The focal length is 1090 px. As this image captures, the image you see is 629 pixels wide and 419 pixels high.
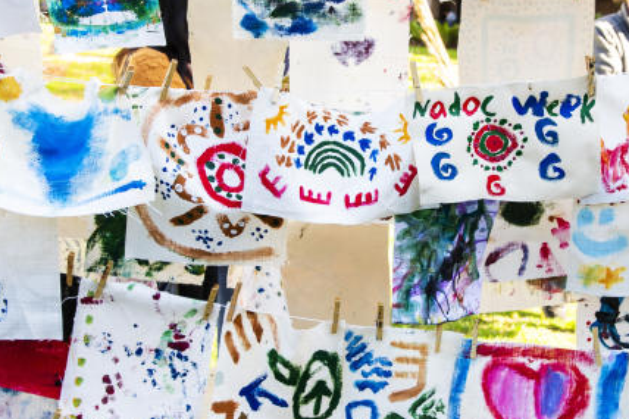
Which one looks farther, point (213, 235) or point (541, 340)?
point (541, 340)

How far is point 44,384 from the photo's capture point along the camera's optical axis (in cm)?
224

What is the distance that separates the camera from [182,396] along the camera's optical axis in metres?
2.16

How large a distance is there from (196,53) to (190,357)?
0.73 meters

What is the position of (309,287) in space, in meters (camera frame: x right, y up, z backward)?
(-0.01, -0.17, -2.41)

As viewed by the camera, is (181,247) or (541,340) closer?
(181,247)

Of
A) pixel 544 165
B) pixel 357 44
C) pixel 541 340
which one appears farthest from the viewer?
pixel 541 340

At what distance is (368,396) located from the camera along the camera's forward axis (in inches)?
83.5

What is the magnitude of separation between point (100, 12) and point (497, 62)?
0.78 meters

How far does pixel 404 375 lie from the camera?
2114mm

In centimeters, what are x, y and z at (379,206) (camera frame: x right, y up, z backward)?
(12, 1, -204)

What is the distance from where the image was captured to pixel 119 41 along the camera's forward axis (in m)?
2.07

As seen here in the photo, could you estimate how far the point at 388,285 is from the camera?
2.38 m

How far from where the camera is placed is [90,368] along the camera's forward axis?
2.13 meters

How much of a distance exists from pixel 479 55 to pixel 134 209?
745 mm

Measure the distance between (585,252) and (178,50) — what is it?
1.54 metres

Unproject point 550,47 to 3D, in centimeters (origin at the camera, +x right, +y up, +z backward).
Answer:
(48, 33, -219)

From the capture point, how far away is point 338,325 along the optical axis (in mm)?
2117

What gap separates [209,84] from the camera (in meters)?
2.33

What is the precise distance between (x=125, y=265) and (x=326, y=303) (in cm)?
44

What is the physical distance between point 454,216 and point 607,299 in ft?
1.27

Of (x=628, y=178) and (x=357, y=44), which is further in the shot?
(x=357, y=44)

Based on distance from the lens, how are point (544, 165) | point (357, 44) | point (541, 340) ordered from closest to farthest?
point (544, 165), point (357, 44), point (541, 340)
